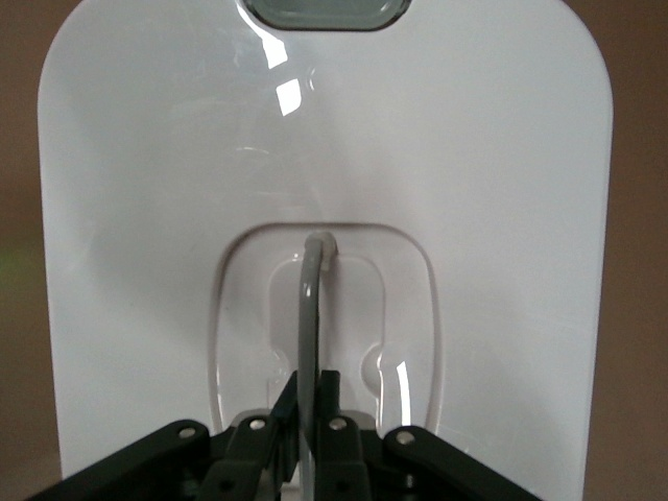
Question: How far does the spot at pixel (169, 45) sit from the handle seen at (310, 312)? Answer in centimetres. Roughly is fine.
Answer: 13 cm.

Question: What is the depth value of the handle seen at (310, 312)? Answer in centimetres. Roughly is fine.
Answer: 15 cm.

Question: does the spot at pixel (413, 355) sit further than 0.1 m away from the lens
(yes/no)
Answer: Yes.

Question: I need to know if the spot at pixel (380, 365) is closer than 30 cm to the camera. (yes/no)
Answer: Yes.

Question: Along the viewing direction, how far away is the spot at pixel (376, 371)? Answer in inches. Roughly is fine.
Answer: 8 in.

